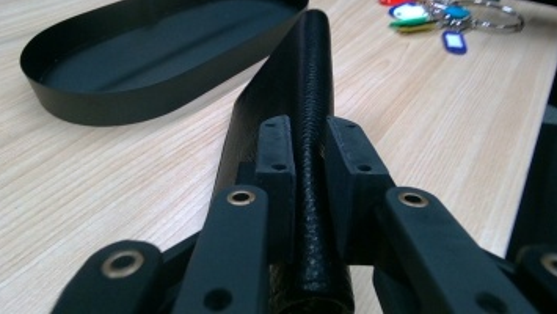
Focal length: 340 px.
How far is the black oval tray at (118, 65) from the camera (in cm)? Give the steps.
True size ~ 28.2 cm
Edges: (36, 92), (307, 2)
Size in pixels = sqrt((307 - 36)**2 + (92 - 2)**2) = 286 px
Depth = focal length * true size / size in pixels = 340 * 28.2 / 286 = 33.5 cm
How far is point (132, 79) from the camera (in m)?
0.30
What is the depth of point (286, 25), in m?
0.34
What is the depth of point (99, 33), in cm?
34.5
